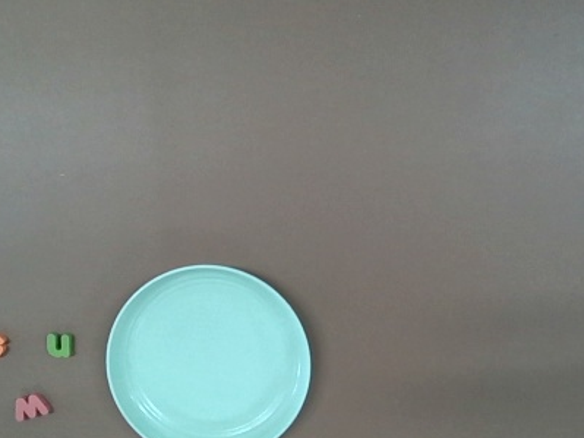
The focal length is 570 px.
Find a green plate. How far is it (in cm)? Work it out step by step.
Location: (211, 364)
Opposite edges: (106, 364), (311, 364)
Size in the image = 311 − 106 = 205 px
True size ≈ 19.9 cm
Distance = focal length × true size ÷ size in the image = 570 × 19.9 ÷ 205 = 55.3 cm
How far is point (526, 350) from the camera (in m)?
0.56
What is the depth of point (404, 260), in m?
0.55
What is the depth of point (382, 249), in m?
0.55
